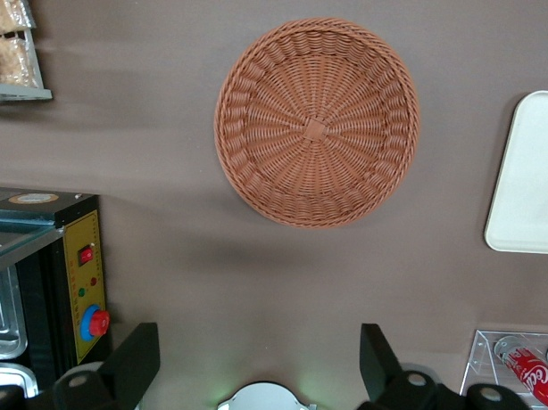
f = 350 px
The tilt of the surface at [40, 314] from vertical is 80 degrees.
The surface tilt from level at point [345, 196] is 43 degrees.
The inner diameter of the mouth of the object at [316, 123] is 10.8 inches.
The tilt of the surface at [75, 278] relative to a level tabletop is 89 degrees.
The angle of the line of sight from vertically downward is 15 degrees.
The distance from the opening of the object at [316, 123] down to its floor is 1.9 inches.
